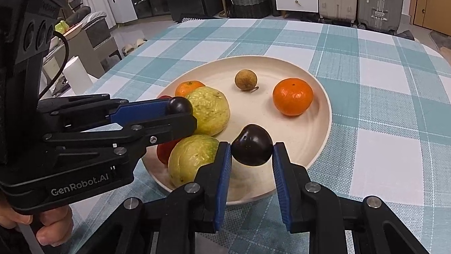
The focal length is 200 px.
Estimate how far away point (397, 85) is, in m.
0.24
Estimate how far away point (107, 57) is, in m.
1.44
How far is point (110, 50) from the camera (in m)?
1.46
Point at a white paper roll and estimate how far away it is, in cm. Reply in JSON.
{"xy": [80, 82], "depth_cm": 50.0}
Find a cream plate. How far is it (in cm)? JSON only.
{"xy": [305, 133], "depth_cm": 19.9}
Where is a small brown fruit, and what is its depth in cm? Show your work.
Position in the image: (246, 79)
Edges: (234, 80), (257, 79)
Size in the image = √((257 − 234)² + (80 − 79)²) = 23 px
True size ≈ 2.8 cm
Depth = focal length × true size ÷ size in the image = 200 × 2.8 ÷ 23 = 24.3 cm
